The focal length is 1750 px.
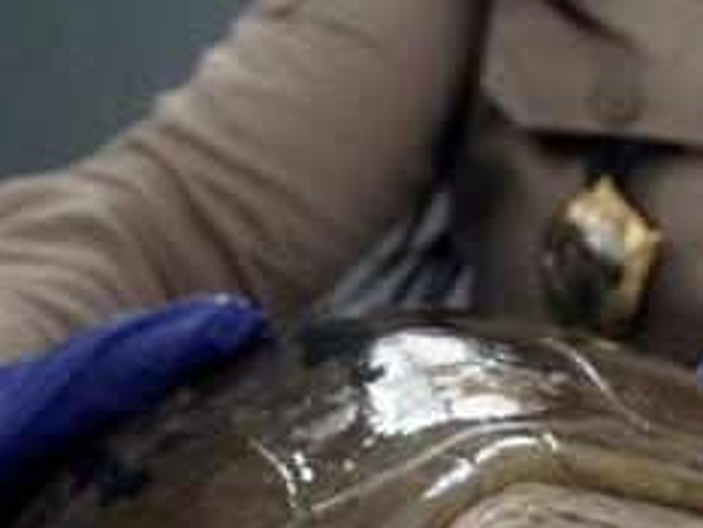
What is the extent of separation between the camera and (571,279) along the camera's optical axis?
2.35 ft

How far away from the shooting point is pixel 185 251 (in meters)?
0.76

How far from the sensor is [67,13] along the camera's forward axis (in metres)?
0.96

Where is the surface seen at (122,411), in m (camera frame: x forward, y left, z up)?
(0.59, 0.07, -0.05)

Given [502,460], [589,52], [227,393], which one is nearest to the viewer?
[502,460]

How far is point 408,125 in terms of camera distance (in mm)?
794

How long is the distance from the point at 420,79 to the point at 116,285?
17 centimetres

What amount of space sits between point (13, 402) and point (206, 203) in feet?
0.68

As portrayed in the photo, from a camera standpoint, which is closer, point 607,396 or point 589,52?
point 607,396

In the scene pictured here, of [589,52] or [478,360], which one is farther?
[589,52]

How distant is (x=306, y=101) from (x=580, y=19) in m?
0.12

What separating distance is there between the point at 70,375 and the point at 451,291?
1.15ft

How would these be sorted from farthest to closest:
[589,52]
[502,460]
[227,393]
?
1. [589,52]
2. [227,393]
3. [502,460]

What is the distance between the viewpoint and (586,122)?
75 cm

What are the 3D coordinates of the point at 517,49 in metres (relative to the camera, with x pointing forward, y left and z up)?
(0.77, -0.07, 0.09)

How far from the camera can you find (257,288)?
79 centimetres

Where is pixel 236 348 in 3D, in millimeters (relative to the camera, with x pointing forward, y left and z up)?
(585, 37, -28)

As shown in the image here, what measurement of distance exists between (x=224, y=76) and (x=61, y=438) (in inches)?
9.5

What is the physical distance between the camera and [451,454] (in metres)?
0.45

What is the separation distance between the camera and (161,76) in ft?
3.33

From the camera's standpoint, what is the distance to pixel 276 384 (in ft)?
1.74

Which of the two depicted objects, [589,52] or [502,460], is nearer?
[502,460]

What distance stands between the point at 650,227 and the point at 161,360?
0.24 metres
